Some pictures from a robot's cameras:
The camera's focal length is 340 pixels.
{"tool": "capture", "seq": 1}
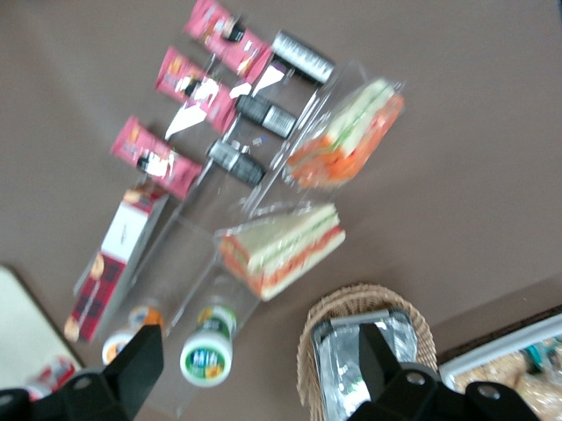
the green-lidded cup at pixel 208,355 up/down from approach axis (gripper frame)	0.127 meters down
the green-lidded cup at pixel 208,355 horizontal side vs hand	left
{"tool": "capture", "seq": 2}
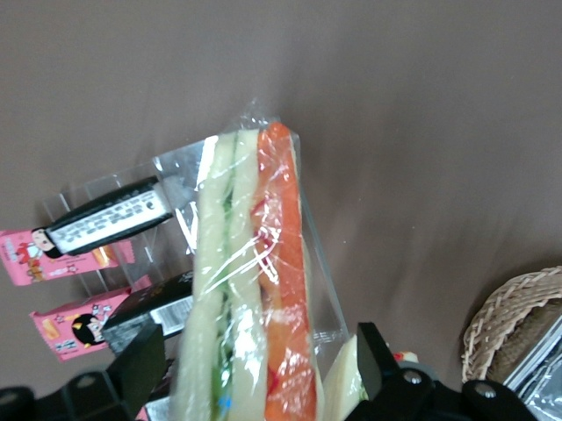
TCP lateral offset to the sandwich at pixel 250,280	0.004 meters to the left
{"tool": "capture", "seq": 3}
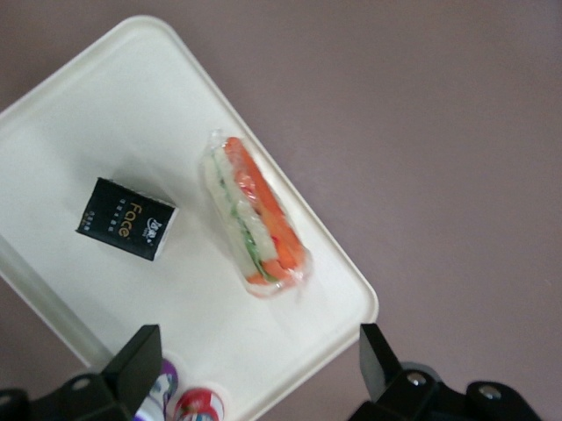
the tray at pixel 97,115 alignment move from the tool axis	0.168 meters to the left / 0.122 meters up
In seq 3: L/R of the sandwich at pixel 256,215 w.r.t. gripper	left
